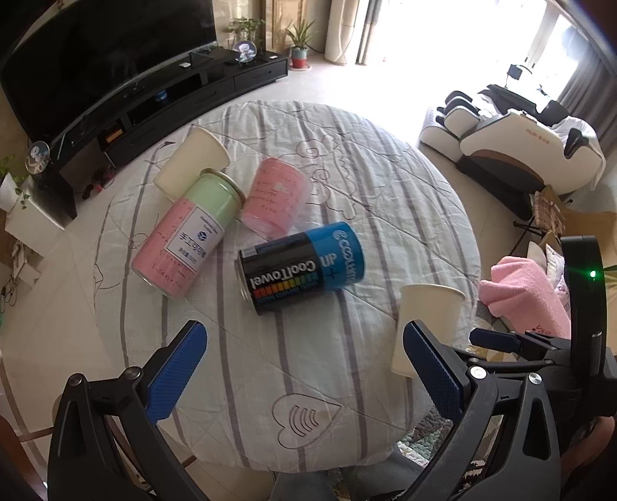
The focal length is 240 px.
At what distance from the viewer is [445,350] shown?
79 mm

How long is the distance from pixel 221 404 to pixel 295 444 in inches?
3.35

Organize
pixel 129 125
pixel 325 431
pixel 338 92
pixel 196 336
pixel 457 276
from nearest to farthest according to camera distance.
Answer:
pixel 196 336, pixel 325 431, pixel 457 276, pixel 129 125, pixel 338 92

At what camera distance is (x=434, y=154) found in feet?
4.67

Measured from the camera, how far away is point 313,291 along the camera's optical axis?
21.0 centimetres

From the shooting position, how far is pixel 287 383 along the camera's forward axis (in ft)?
0.69

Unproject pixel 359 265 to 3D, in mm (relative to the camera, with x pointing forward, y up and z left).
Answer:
(213, -11, -52)

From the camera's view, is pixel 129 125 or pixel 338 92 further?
pixel 338 92

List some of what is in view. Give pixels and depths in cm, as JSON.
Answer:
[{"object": "pink cup", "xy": [276, 202], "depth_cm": 23.2}, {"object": "white cloth", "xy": [386, 216], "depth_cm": 29.6}, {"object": "blue-and-black can", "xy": [301, 266], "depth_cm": 20.0}, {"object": "pink-and-green tin", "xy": [189, 235], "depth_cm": 20.5}, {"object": "paper cup", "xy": [432, 307], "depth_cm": 19.2}]

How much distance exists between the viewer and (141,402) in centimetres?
5.2

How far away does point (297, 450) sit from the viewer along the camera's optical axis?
180 mm

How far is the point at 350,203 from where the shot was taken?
0.30 m

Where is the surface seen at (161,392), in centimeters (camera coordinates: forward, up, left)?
(6.5, -5.1, 5.2)

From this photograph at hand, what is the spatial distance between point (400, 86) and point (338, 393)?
2.65 m

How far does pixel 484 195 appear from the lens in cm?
132.0

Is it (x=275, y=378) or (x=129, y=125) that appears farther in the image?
(x=129, y=125)

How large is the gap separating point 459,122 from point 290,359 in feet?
5.52

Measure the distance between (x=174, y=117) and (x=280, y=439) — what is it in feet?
5.70
